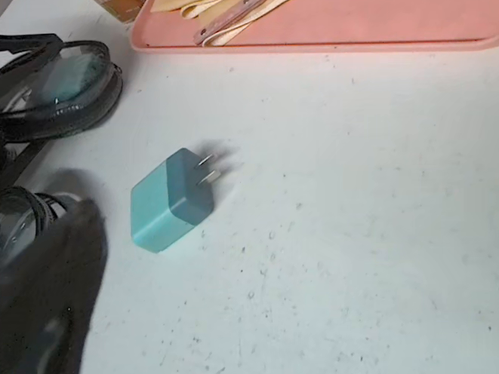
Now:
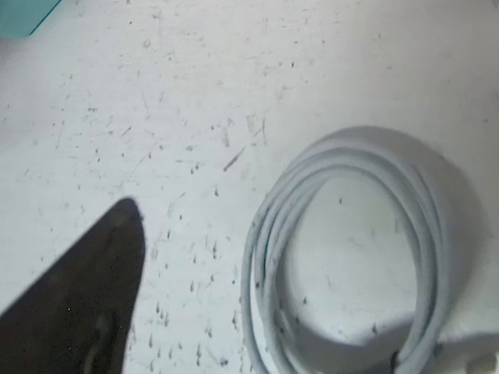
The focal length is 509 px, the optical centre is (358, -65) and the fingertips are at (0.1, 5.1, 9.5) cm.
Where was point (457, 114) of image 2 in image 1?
out of view
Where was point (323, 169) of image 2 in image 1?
out of view
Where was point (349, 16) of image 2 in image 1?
[411, 330]
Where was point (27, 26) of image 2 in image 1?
[161, 244]
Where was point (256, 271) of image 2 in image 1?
out of view
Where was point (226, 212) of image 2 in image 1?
out of view
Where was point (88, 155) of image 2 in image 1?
out of view
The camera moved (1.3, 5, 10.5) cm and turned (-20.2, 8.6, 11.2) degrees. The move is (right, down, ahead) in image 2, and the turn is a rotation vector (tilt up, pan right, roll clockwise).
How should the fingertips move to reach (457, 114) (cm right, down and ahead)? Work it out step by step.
In image 1: out of view, so can't triangulate
Depth ≈ 15.7 cm
Right of the camera ≈ 3.0 cm
Down from the camera ≈ 5.2 cm
Offset = (right, down, depth) - fingertips = (3.0, 5.2, 15.7) - (0.1, 5.1, 9.5) = (2.9, 0.1, 6.2) cm
Between the fingers? no
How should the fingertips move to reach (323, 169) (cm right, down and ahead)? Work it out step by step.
In image 1: out of view, so can't triangulate
Depth ≈ 16.8 cm
Right of the camera ≈ -1.2 cm
Down from the camera ≈ 7.2 cm
Offset = (right, down, depth) - fingertips = (-1.2, 7.2, 16.8) - (0.1, 5.1, 9.5) = (-1.3, 2.1, 7.3) cm
Between the fingers? no
